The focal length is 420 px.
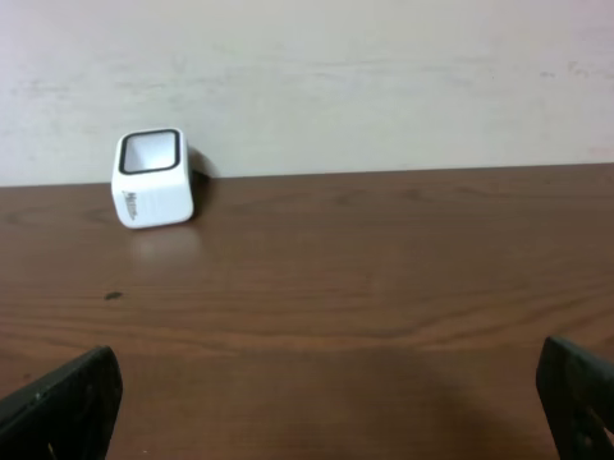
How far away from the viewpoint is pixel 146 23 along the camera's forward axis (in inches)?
20.29

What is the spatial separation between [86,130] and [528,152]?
0.625m

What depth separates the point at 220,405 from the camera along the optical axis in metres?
0.285

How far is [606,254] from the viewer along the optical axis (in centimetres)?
39.2

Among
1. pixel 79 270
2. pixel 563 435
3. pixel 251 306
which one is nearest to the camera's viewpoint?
pixel 563 435

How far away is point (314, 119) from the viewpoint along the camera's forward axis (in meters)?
0.565

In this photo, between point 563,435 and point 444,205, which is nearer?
point 563,435

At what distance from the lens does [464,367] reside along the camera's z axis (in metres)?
0.294

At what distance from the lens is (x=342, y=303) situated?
36.4 centimetres

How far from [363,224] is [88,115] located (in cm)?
41.2

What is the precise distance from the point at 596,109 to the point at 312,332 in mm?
491

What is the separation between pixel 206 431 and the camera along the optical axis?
0.884ft

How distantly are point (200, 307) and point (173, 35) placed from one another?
352 mm

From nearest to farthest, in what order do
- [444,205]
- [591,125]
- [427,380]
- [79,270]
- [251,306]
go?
1. [427,380]
2. [251,306]
3. [79,270]
4. [444,205]
5. [591,125]

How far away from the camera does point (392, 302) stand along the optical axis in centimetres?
36.0

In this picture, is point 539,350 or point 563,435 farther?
point 539,350

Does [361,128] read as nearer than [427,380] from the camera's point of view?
No

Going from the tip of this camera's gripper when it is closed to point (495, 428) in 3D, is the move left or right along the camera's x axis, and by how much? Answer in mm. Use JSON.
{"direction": "right", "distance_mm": 114}

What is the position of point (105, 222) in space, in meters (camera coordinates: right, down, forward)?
(-0.251, -0.009, 0.526)

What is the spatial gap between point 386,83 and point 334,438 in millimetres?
432

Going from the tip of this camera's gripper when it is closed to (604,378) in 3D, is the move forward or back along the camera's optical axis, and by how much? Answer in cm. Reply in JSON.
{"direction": "back", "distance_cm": 2.2}

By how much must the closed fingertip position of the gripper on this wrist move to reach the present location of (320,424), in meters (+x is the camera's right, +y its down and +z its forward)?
(0.006, 0.091, 0.171)

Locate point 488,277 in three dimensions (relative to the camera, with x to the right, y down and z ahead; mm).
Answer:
(168, 44, 377)

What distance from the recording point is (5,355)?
0.343 metres

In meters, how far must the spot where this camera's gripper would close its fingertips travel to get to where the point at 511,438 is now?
0.214

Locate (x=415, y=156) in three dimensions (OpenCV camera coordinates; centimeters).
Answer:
(15.4, -10.4, 58.3)

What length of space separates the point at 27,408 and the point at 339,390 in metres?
0.244
